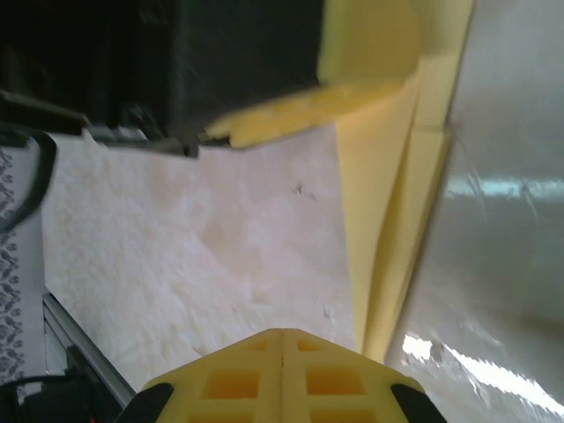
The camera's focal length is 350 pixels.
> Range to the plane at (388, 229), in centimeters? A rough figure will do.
about 12 centimeters
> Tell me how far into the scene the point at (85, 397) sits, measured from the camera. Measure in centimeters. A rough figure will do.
about 39 centimeters
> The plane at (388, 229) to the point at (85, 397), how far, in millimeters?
about 421 millimeters
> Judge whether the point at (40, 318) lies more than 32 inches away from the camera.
no
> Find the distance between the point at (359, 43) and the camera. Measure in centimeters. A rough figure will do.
about 7 centimeters
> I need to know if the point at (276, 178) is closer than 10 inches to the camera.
yes
